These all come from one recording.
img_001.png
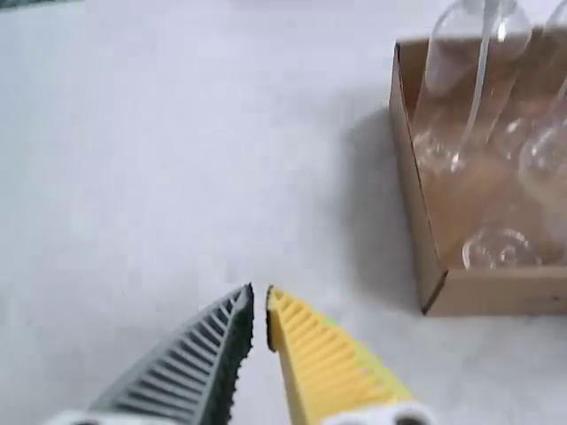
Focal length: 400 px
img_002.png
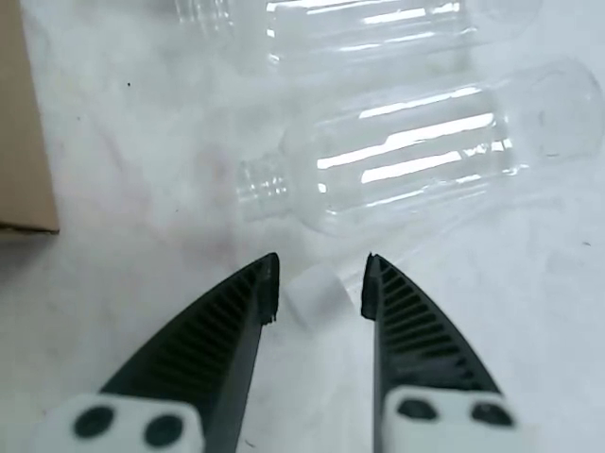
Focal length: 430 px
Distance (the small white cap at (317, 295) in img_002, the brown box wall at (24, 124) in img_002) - 11 cm
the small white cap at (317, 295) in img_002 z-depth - 16 cm
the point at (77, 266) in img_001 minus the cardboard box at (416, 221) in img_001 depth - 4 cm
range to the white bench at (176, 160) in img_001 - 30 cm
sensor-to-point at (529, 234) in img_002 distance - 18 cm
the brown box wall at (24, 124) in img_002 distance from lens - 12 cm
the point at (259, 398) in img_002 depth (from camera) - 15 cm
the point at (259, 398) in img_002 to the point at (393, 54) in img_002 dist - 14 cm
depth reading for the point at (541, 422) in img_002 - 17 cm
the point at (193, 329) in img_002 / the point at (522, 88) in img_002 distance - 17 cm
